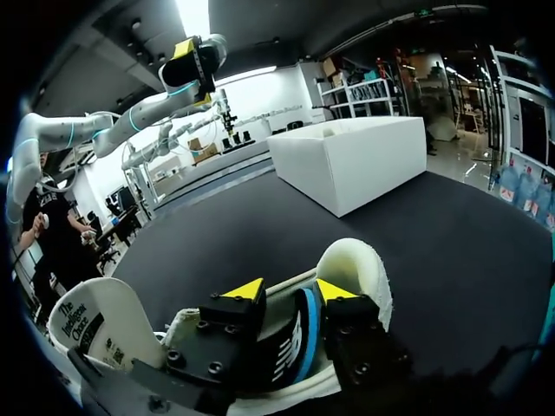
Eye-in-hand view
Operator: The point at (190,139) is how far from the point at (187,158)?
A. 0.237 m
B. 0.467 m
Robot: B. 0.467 m
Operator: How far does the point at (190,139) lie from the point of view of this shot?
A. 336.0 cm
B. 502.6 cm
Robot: A. 336.0 cm
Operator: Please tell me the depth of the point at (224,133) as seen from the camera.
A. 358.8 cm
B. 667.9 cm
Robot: A. 358.8 cm
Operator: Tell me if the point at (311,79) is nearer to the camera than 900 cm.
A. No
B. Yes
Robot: B. Yes
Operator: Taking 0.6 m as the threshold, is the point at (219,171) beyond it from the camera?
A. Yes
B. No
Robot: A. Yes
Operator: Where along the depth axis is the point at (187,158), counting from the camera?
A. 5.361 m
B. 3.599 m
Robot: B. 3.599 m
